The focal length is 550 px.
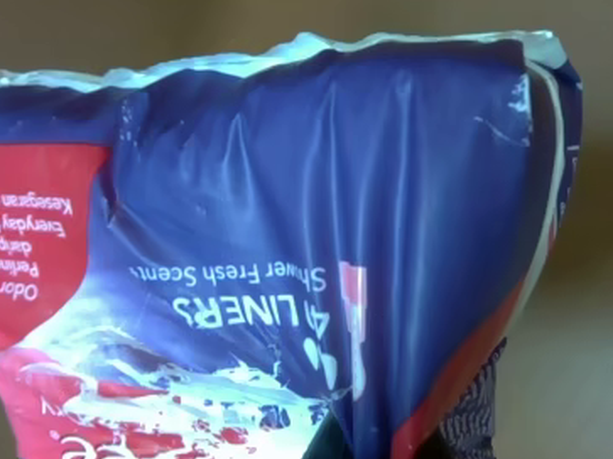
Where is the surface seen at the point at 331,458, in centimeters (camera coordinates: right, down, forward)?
(0.3, 3.0, 7.2)

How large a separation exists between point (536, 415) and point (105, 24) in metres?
0.366

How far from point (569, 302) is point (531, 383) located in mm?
43

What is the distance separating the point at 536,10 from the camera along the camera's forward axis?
23.3cm

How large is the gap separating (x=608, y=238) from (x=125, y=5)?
0.333 meters

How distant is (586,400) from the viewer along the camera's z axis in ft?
0.755

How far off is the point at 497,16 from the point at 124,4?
25.5 centimetres

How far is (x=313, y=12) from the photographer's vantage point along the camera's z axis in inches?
11.83

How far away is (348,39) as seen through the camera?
11.33 inches

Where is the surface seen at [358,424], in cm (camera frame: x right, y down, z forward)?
(0.7, 2.7, 7.6)

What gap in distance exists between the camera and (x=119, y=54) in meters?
0.388

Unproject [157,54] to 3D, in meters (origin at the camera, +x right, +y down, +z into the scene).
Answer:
(-0.094, -0.112, 0.368)

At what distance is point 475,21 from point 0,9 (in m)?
0.373

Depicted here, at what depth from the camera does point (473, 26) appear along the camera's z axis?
25.0 centimetres

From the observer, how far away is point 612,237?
221 mm

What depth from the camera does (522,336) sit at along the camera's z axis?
0.805 feet

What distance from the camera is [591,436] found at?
23.0 cm
